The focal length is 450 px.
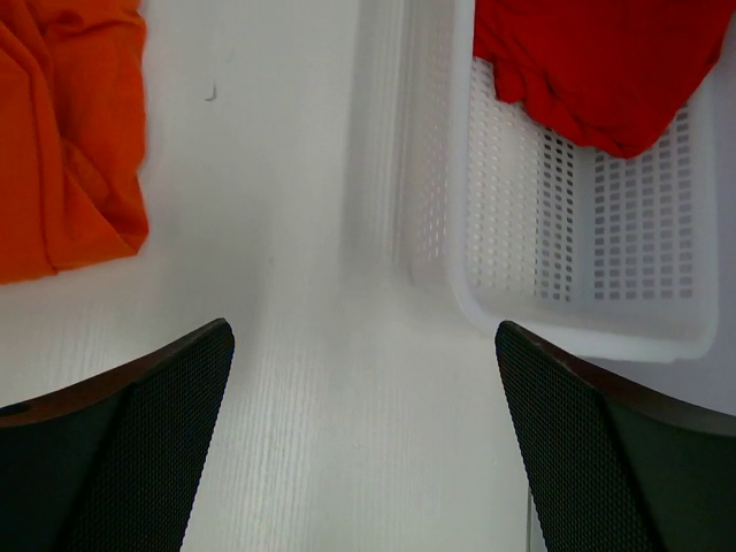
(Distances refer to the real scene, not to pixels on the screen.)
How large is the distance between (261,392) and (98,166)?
166mm

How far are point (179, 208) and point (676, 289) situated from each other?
38.4 centimetres

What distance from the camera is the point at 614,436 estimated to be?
0.078 m

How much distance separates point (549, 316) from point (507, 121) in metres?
0.178

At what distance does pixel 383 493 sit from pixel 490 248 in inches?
8.28

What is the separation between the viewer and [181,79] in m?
0.294

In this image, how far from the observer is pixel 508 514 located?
0.363 m

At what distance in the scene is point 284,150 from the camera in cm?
31.8

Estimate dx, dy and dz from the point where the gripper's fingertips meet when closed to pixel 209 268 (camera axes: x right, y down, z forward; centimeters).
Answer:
(-10.0, -2.2, 13.9)

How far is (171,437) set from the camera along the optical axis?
10.5cm

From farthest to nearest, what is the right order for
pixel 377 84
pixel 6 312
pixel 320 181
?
pixel 377 84 → pixel 320 181 → pixel 6 312

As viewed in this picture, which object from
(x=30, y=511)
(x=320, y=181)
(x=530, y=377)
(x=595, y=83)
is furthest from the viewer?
(x=595, y=83)

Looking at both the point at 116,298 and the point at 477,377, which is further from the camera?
the point at 477,377

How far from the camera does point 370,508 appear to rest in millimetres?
315

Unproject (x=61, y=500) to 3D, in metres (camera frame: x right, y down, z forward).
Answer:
(-0.047, 0.034, 0.068)

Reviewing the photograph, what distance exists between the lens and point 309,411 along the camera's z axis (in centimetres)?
30.5

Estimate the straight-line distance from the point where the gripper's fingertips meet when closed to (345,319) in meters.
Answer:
0.175

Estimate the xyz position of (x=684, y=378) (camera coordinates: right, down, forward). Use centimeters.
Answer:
(26.2, 8.6, 37.0)

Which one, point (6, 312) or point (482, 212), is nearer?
point (6, 312)

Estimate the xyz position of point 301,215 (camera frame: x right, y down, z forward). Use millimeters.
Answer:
(-48, -42, 318)

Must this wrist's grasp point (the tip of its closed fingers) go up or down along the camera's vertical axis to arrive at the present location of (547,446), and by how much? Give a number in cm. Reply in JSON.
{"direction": "down", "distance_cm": 2.3}

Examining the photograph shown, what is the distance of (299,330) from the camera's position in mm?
308

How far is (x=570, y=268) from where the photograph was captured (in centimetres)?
42.1

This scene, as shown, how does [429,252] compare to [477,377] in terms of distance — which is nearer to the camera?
[429,252]

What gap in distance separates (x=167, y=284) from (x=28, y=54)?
0.439ft

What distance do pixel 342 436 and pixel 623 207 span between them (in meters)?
0.320

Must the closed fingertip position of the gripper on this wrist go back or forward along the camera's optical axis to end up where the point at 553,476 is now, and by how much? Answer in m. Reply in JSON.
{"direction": "back", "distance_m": 0.046}
